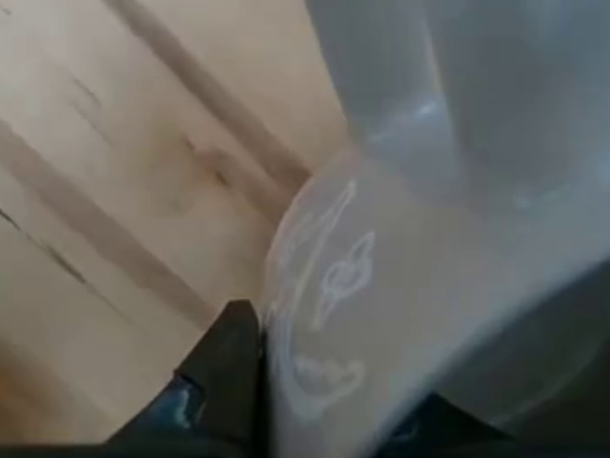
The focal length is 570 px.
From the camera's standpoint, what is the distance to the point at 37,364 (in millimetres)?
144

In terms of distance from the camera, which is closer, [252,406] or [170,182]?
[252,406]

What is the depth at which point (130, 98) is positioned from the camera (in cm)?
13.5

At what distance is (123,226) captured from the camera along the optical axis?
0.465ft

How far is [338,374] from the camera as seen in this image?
0.076m

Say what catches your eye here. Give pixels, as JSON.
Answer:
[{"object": "small grey mug", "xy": [471, 170]}]

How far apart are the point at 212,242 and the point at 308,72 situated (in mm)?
49

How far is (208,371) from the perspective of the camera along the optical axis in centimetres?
7.4

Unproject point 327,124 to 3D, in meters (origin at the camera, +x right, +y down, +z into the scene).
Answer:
(0.005, -0.026, 0.148)

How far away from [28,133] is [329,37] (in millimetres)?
77

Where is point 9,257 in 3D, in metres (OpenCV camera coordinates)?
(-0.076, 0.007, 0.137)

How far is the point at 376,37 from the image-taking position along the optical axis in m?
0.141

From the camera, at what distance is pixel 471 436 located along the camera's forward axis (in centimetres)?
6.3

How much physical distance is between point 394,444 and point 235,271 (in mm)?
96

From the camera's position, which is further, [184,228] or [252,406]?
[184,228]

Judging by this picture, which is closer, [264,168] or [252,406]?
[252,406]

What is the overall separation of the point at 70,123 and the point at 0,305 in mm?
52

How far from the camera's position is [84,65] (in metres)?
0.131
